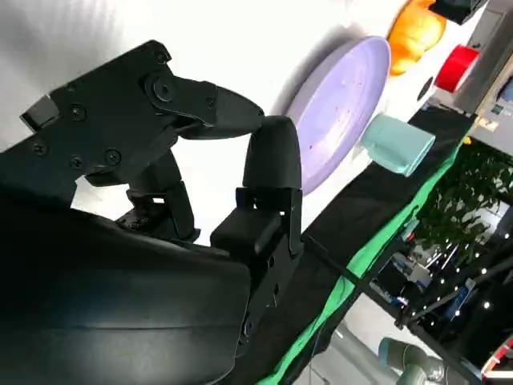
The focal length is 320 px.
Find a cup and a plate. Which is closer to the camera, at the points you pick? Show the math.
Cup: pixel (397, 143), depth ≈ 49.8 cm
Plate: pixel (337, 112), depth ≈ 38.0 cm
Depths: 38.0 < 49.8
Answer: plate
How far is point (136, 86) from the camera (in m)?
0.072
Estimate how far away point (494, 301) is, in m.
5.384
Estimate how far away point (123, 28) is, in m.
0.144
